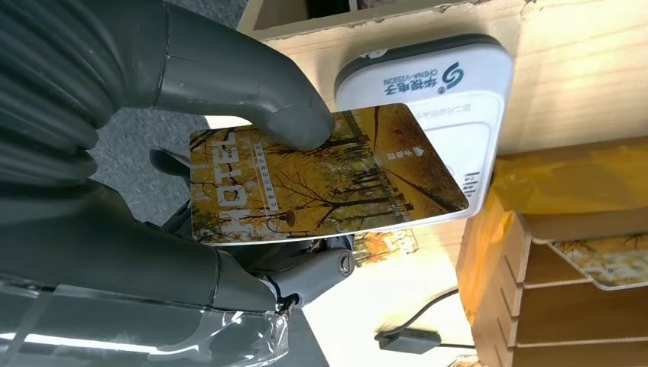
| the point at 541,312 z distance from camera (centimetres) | 22 |
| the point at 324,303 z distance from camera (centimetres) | 40 |
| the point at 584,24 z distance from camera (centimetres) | 17 |
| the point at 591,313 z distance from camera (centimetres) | 22 |
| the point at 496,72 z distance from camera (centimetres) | 16 |
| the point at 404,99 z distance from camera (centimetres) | 16 |
